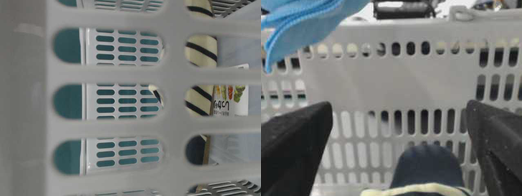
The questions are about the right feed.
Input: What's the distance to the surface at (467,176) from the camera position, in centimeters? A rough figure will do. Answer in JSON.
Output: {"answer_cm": 47}
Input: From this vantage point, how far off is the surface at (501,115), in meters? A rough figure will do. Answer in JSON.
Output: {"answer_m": 0.13}
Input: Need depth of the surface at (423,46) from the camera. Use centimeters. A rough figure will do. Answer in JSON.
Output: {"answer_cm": 42}
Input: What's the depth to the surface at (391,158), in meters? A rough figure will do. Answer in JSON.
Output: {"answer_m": 0.47}
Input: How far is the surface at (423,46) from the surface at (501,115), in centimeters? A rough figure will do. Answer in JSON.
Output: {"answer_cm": 29}
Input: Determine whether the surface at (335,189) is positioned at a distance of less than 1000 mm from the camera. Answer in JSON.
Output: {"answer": true}
